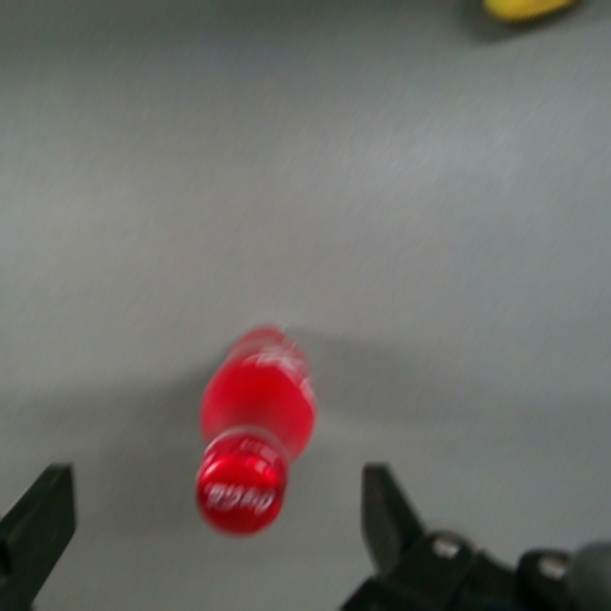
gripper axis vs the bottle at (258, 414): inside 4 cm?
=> Yes
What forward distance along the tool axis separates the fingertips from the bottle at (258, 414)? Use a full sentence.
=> The along-axis distance from the fingertips to the bottle at (258, 414) works out to 2.2 cm.
